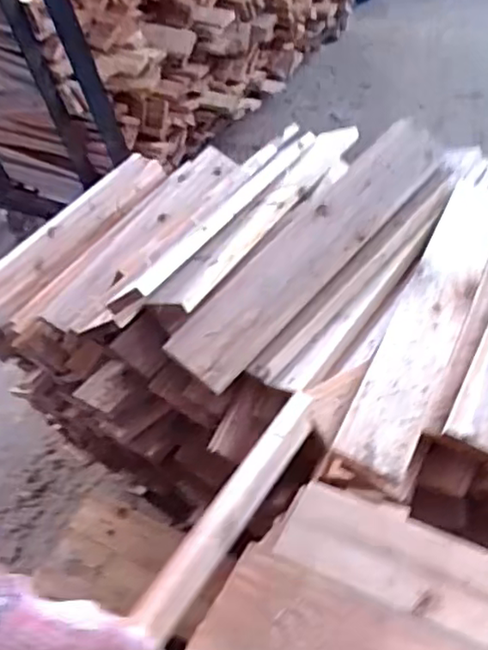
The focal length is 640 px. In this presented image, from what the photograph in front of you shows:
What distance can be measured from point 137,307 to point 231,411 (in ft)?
0.625

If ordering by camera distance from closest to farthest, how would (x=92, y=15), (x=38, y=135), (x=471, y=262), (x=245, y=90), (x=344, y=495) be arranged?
(x=344, y=495) → (x=471, y=262) → (x=92, y=15) → (x=38, y=135) → (x=245, y=90)

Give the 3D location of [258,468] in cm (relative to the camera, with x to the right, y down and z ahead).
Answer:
(1.7, 13.4, 58.9)

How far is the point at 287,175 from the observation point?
105.3cm

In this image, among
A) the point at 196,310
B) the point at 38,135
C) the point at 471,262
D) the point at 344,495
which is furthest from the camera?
the point at 38,135

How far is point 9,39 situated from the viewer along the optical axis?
1.784 m

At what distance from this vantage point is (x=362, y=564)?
0.565m

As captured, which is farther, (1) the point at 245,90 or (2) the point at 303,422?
(1) the point at 245,90

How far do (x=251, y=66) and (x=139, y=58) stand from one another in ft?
1.829

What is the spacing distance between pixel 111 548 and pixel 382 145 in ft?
2.812

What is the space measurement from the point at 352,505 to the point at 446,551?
3.98 inches

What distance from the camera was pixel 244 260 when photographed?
3.030 feet

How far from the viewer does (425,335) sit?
0.750 meters

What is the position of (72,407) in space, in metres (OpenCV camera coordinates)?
(-0.305, 0.162, 1.281)

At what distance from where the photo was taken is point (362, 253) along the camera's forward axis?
0.894 metres

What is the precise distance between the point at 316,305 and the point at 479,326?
227mm

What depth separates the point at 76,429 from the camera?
1.470 m

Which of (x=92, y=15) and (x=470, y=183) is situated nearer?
(x=470, y=183)

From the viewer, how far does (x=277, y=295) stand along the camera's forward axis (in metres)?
0.888

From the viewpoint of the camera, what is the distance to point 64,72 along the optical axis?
1.775m

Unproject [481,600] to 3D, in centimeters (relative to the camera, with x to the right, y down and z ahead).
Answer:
(21.3, 24.9, 52.6)

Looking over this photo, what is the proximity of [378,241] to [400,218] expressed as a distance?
57mm

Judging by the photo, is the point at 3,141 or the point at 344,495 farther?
the point at 3,141
